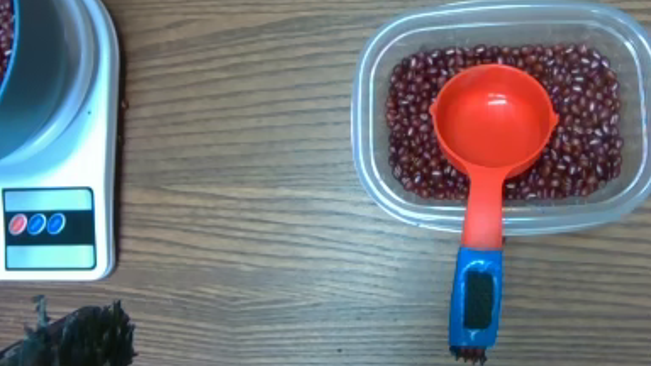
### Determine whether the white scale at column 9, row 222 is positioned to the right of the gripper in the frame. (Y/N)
N.

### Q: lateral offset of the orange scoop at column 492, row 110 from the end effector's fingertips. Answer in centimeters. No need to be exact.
Something like 5 centimeters right.

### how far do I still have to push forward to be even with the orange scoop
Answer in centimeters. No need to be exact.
Still 22 centimeters.

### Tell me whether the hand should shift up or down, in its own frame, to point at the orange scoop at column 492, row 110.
Move the gripper down.

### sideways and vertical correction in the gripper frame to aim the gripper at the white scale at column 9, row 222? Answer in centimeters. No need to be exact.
You'd move 27 centimeters left and 14 centimeters down.

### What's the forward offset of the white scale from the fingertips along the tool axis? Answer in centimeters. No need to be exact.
24 centimeters.

